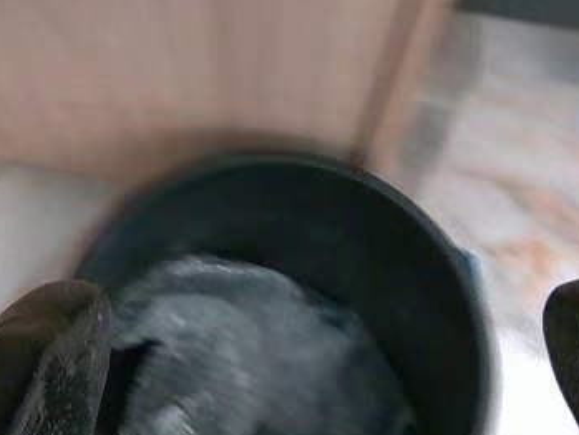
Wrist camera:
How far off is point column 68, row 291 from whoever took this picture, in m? Point column 68, row 291 is at a depth of 0.091 m.
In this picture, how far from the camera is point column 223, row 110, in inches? Relative to the camera, point column 223, row 110 sits at a depth of 18.2 in.
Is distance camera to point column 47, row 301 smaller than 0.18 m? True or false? True
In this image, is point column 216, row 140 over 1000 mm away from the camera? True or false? False
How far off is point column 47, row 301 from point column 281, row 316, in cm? Point column 281, row 316 and point column 47, row 301 are 54.0 cm apart.
